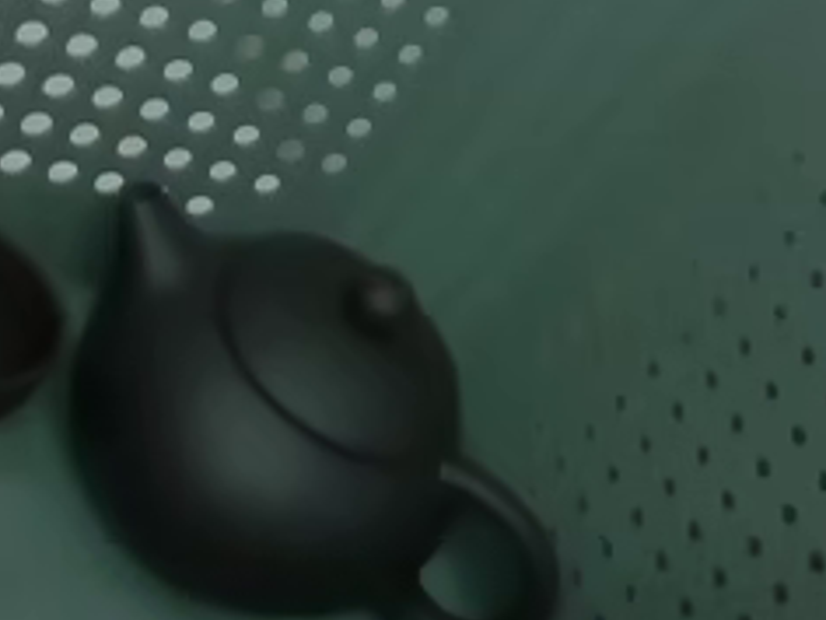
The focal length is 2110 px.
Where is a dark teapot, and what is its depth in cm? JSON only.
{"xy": [264, 380], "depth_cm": 39.5}
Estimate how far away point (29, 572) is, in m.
0.389
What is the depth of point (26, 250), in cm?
42.1
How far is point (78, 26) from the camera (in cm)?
39.7
